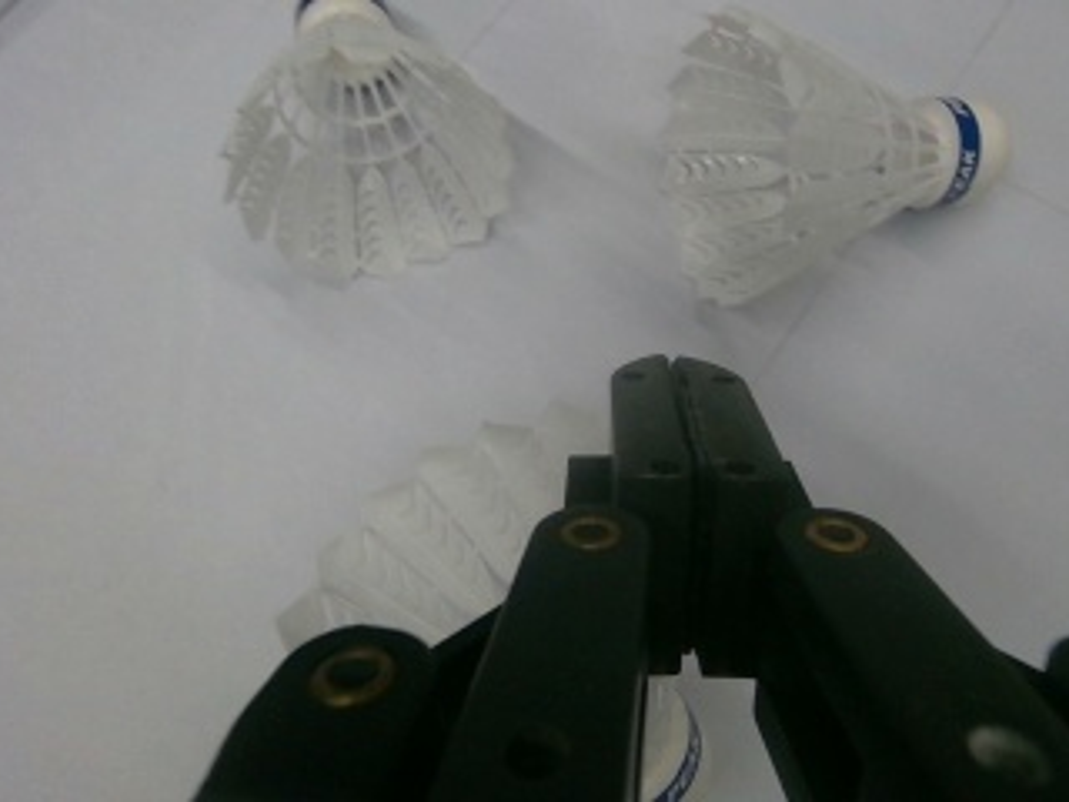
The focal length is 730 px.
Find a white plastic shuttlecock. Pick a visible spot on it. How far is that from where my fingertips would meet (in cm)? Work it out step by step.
Where the fingertips would meet: pixel (670, 443), depth ≈ 11.2 cm
White plastic shuttlecock: pixel (803, 152), depth ≈ 13.3 cm
Ahead = object depth - fingertip depth = 13.3 - 11.2 = 2.1 cm
Right of the fingertips ≈ 2.6 cm
Down from the fingertips ≈ -5.2 cm
Total distance = √(ahead² + right² + down²) = √(2.1² + 2.6² + (-5.2)²) = 6.2 cm
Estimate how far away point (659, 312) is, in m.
0.18
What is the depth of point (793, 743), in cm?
6.9
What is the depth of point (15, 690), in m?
0.17
